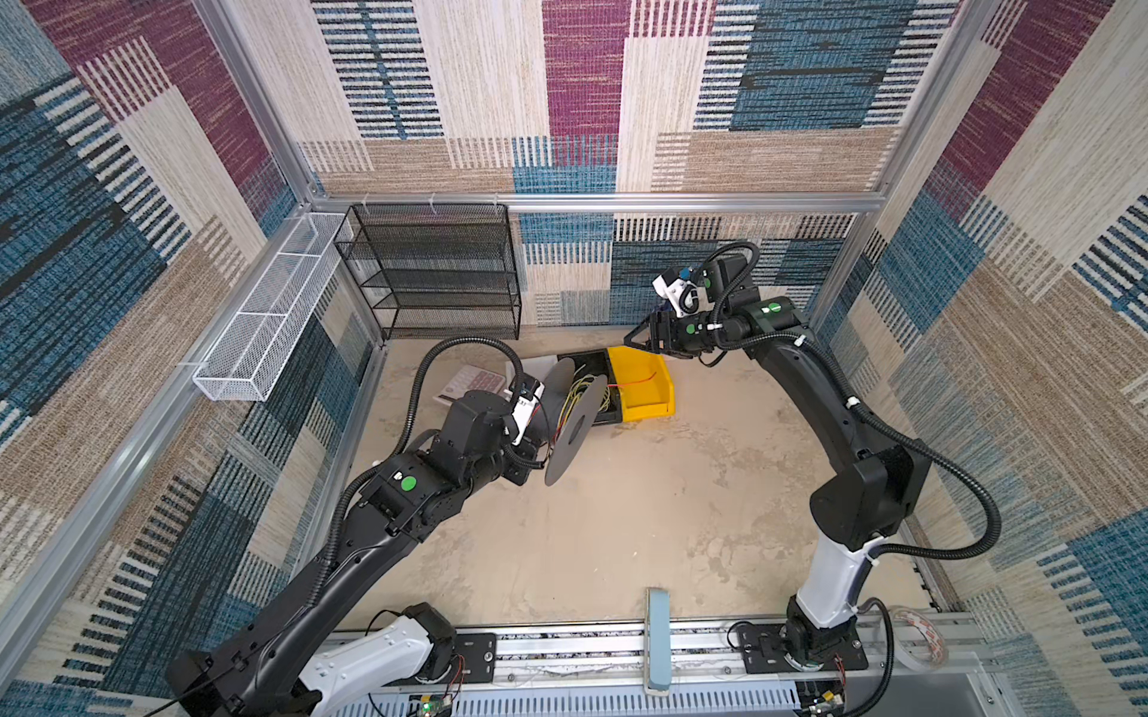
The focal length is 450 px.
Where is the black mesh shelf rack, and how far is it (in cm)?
(432, 266), 112.2 cm
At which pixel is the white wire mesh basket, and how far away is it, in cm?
(246, 361), 71.5 cm
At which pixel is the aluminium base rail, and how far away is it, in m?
(554, 659), 0.756 m
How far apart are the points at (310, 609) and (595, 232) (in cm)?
90.0
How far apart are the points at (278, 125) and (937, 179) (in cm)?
122.6
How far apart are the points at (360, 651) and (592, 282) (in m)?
0.90
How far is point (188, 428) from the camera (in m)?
0.66
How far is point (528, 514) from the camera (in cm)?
90.8
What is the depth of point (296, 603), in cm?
40.2
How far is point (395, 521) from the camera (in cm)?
43.6
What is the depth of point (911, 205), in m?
0.91
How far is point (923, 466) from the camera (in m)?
0.48
